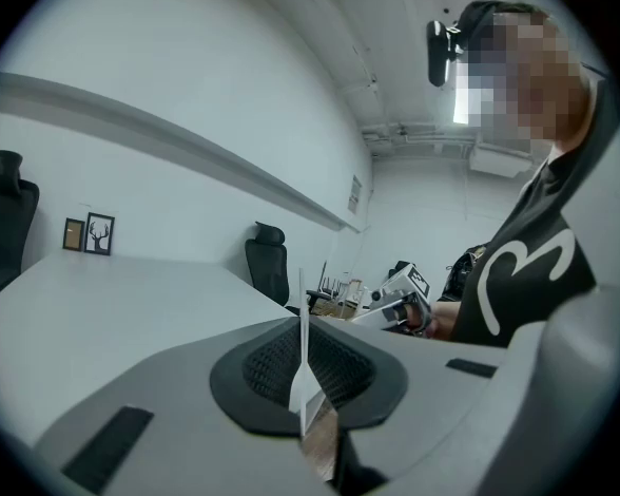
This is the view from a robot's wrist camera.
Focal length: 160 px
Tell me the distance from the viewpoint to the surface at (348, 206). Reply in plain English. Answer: The camera sees the surface at (348, 206) at a depth of 212 centimetres.
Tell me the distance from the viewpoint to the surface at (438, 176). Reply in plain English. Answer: The camera sees the surface at (438, 176) at a depth of 213 centimetres.
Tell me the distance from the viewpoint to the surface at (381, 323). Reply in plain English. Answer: The camera sees the surface at (381, 323) at a depth of 18 centimetres.
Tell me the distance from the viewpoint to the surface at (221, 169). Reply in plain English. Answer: The camera sees the surface at (221, 169) at a depth of 87 centimetres.
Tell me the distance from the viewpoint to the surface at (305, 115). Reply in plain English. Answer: The camera sees the surface at (305, 115) at a depth of 115 centimetres.
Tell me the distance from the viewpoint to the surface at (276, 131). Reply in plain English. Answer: The camera sees the surface at (276, 131) at a depth of 98 centimetres.
